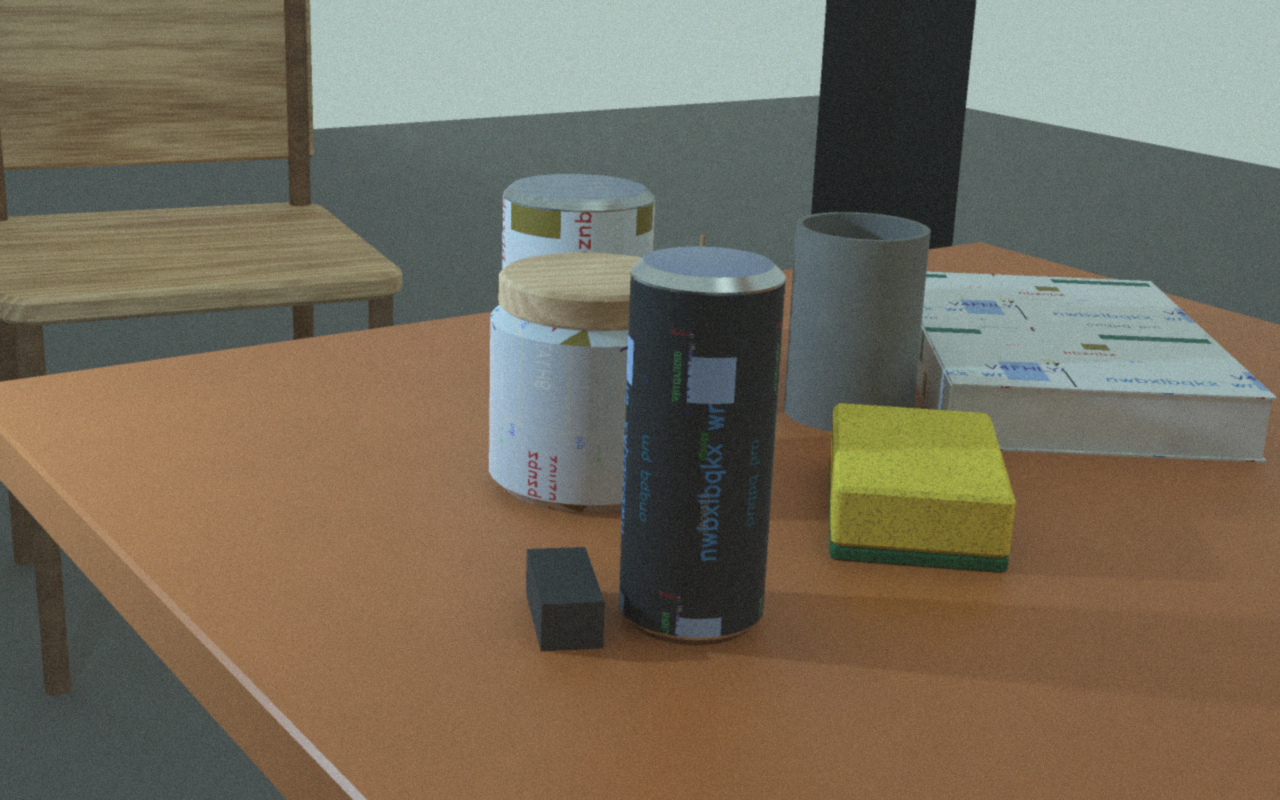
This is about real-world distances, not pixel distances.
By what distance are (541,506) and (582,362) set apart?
70 millimetres

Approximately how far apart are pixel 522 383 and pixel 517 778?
22.3 centimetres

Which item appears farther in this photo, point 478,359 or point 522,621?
point 478,359

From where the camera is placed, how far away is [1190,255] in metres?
4.211

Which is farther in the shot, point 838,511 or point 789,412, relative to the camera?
point 789,412

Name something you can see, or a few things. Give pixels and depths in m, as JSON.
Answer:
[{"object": "book", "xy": [1086, 369], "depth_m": 0.814}, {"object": "mug", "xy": [854, 314], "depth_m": 0.790}]

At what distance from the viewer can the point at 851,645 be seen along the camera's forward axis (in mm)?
591

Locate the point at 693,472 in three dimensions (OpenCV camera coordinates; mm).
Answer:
(18, 25, 561)

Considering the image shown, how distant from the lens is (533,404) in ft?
2.245

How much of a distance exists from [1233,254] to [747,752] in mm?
4039

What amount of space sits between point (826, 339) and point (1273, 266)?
366.0 centimetres

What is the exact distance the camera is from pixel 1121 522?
0.712m

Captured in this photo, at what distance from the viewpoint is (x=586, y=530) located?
2.236 ft

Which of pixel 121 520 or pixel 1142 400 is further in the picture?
pixel 1142 400

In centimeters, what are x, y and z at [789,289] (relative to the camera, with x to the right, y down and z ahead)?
(9.7, -7.2, 107.5)

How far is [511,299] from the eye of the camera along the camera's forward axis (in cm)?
68.5

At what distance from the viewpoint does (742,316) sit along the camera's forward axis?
54.6 centimetres

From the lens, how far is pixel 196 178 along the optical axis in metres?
4.679
